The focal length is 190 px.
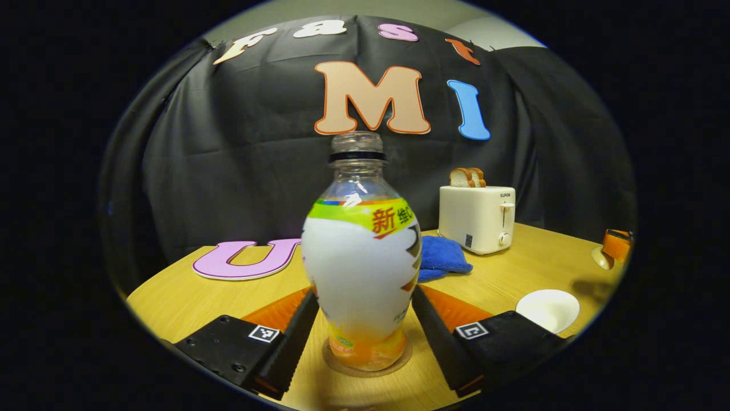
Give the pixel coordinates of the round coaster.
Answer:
(369, 373)

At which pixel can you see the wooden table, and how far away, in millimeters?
(512, 274), 243 millimeters

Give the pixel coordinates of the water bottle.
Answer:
(359, 268)

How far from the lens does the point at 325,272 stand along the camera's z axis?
0.272 ft

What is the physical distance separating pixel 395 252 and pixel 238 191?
0.592 m

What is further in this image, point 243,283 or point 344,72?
point 344,72

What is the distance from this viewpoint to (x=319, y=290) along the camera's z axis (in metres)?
0.092

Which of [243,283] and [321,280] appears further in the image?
[243,283]

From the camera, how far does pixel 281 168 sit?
1.617 ft

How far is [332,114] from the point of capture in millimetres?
476

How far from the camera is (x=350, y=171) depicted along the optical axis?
96mm

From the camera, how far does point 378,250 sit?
0.079 m

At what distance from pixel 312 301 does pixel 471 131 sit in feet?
2.630

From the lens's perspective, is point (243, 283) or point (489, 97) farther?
point (489, 97)

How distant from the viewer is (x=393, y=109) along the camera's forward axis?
0.504 m

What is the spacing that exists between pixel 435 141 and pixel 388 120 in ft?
0.611

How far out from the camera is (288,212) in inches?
20.82

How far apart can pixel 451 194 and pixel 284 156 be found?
503mm

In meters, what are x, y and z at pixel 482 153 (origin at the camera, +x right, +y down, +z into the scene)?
(0.488, -0.267, 0.626)

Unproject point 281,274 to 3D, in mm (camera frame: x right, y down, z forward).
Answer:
(-178, 154, 328)
